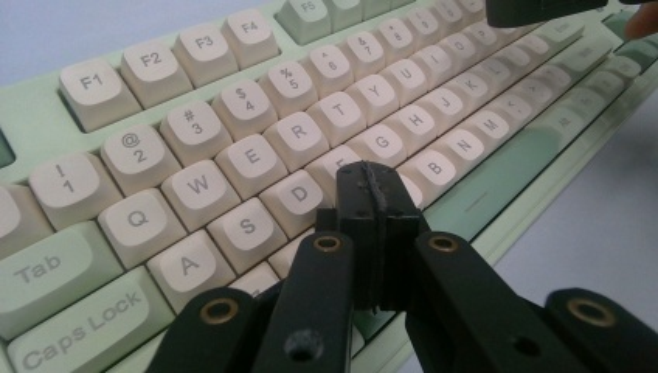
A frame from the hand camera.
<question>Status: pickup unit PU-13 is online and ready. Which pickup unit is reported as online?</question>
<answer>The pickup unit reported as online is PU-13.</answer>
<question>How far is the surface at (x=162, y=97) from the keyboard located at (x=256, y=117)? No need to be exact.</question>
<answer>33 mm</answer>
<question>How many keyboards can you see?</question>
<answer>There is one keyboard.</answer>
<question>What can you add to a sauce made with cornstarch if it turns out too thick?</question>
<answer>A little water or stock</answer>
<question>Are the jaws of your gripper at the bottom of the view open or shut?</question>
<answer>Shut</answer>
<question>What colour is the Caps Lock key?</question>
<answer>Pale green</answer>
